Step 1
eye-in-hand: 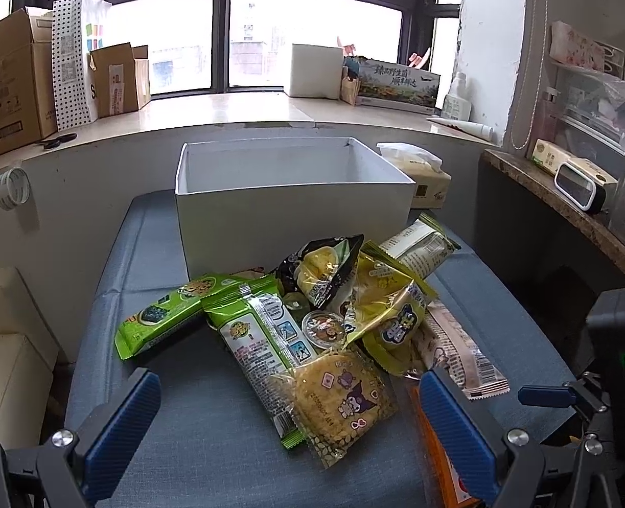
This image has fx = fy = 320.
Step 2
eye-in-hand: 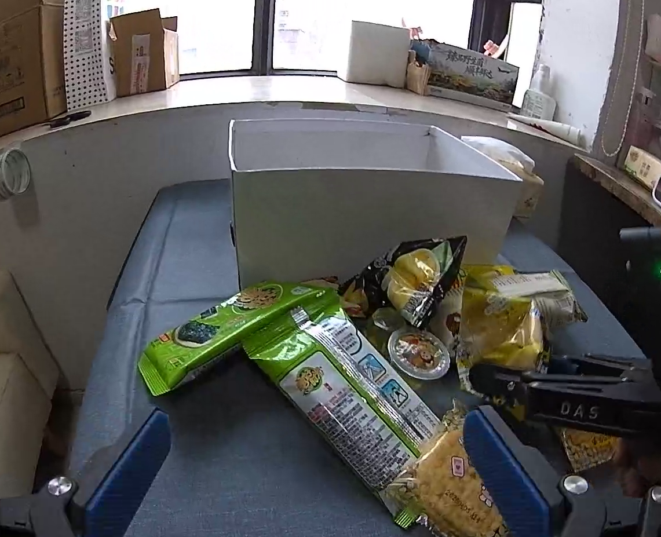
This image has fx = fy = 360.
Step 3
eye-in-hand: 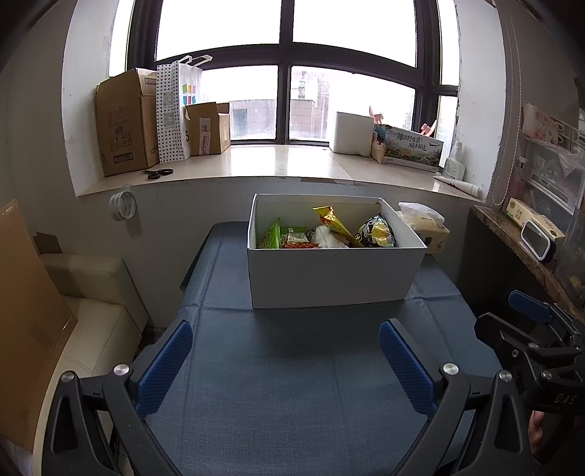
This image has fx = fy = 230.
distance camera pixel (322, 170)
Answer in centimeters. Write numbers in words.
Sixty-three centimetres.
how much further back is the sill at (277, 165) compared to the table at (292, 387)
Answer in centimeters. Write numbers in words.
Forty-one centimetres.
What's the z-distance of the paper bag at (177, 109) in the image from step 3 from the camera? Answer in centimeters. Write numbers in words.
Sixty-five centimetres.
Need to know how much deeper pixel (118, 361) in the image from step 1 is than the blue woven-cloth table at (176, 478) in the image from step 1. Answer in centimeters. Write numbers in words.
Eight centimetres.
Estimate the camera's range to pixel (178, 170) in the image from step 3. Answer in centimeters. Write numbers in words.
Sixty-three centimetres.
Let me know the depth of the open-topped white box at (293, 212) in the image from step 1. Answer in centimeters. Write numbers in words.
Thirty-five centimetres.
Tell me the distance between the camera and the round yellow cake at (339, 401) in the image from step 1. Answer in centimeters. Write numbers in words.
Twenty-three centimetres.
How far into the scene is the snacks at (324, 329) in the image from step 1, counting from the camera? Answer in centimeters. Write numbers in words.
Twenty-nine centimetres.
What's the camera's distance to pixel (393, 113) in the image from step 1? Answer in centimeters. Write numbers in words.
Eighty-four centimetres.
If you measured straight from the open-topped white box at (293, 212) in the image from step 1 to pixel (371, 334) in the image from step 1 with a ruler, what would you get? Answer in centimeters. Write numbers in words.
Sixteen centimetres.
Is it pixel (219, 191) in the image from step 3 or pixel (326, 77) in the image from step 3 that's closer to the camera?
Pixel (219, 191) in the image from step 3.
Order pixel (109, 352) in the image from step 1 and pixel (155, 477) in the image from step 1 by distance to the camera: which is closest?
Pixel (155, 477) in the image from step 1.
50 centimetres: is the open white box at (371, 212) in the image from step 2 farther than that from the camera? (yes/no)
No.
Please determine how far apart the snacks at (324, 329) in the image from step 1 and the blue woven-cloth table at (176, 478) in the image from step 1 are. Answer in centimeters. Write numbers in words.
Nineteen centimetres.
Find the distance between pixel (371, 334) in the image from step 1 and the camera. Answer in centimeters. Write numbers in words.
Twenty-seven centimetres.
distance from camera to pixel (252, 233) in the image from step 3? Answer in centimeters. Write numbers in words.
Thirty-six centimetres.
